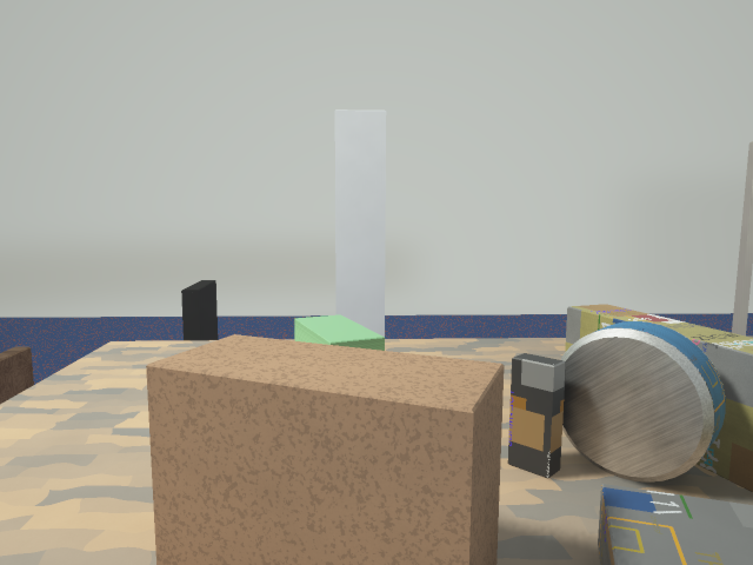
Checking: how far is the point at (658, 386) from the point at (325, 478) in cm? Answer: 19.0
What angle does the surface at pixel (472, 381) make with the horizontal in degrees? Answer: 0
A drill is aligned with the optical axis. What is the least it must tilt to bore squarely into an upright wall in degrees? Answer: 8
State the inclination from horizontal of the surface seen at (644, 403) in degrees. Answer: 90
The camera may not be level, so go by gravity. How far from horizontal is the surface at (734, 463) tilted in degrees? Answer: 90
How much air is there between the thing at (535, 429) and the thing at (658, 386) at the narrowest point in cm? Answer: 1.1
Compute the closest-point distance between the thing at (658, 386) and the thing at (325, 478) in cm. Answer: 11.1
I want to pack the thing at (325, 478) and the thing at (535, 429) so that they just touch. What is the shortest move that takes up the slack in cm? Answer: 8.7
